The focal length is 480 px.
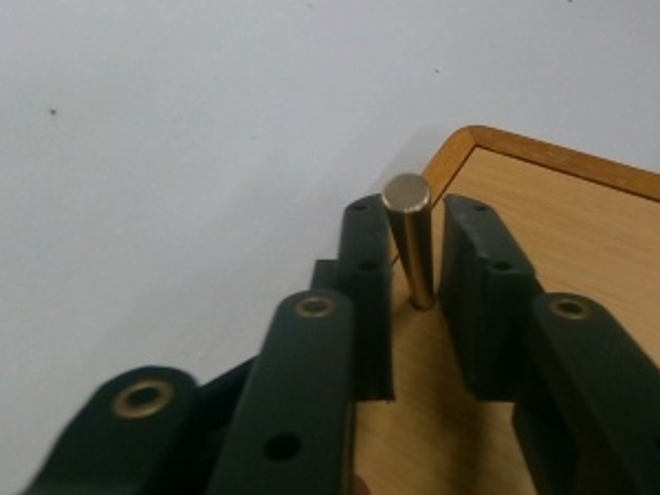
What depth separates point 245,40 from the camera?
16.6 centimetres

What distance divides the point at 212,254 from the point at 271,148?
39mm

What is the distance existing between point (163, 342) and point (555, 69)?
17.2 cm

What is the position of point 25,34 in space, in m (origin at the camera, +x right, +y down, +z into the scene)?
(-0.092, -0.065, 0.155)

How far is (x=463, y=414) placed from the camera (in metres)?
0.094

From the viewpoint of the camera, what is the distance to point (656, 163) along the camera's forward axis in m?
0.170

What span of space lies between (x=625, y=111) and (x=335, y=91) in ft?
0.386

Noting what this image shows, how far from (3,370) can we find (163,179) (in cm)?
6.0

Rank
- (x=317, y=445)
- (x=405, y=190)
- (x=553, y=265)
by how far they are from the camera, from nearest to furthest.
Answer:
(x=317, y=445) < (x=405, y=190) < (x=553, y=265)

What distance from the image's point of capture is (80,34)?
0.158 metres

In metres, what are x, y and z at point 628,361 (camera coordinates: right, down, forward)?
(0.039, 0.015, 0.058)

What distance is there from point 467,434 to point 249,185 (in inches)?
3.58

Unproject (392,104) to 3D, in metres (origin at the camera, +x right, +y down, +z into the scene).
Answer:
(0.022, -0.049, 0.163)

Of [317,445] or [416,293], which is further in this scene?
[416,293]

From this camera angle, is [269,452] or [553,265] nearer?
[269,452]

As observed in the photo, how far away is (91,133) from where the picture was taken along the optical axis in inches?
5.68

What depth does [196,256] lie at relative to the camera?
5.25 inches

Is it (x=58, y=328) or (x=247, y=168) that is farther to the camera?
(x=247, y=168)

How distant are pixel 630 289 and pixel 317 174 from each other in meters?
0.092

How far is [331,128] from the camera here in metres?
0.156

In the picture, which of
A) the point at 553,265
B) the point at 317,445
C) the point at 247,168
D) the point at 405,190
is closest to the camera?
the point at 317,445

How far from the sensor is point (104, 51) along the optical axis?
0.513 ft

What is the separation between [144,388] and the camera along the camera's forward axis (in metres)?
0.066
